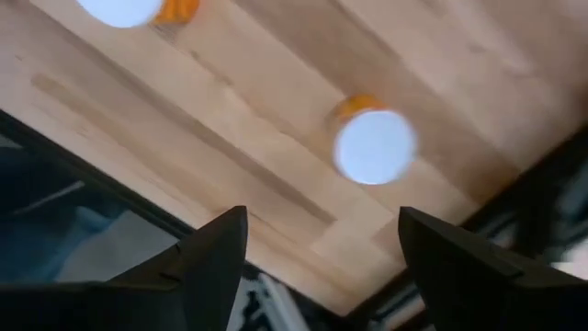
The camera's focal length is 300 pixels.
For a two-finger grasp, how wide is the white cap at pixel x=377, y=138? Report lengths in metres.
0.047 metres

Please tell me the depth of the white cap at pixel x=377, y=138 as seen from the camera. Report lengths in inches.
6.7 inches

